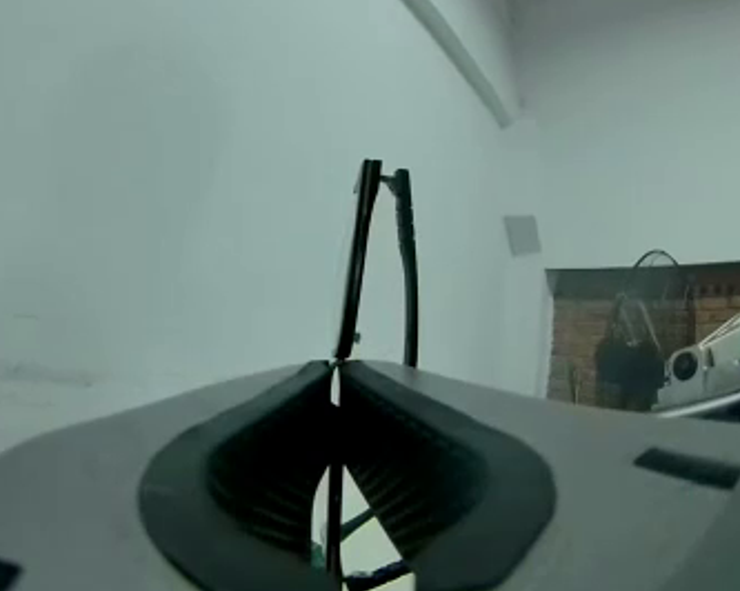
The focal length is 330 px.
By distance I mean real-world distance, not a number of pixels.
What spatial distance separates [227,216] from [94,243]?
19.9 cm

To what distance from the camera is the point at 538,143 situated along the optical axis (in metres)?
1.582

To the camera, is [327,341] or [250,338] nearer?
[250,338]

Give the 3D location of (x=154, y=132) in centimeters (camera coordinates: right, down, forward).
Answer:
(-29.5, -21.0, 36.1)

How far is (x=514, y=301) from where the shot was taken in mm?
1636

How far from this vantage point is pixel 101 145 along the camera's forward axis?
31.2 centimetres

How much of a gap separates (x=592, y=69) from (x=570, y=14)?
48.0 centimetres

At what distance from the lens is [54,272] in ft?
0.993

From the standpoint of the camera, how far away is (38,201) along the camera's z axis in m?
0.271

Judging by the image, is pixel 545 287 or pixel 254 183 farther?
pixel 545 287

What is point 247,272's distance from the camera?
52.1cm

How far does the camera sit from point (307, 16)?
0.525 meters

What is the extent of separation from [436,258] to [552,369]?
1.095 meters

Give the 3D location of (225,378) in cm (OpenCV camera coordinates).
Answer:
(-22.3, 14.0, 51.6)

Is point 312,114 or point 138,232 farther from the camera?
point 312,114

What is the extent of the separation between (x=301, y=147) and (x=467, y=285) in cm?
85.0

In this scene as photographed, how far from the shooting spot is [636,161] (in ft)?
4.479

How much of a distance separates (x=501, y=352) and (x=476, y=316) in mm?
419

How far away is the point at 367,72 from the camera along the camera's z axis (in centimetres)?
69.1

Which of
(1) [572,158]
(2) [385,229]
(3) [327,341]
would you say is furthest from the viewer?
(1) [572,158]

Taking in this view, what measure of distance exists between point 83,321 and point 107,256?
0.288ft

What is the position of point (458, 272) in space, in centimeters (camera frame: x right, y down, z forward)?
(30.6, -7.4, 116.0)

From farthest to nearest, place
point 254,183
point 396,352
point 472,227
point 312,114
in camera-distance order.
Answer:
point 472,227
point 396,352
point 312,114
point 254,183
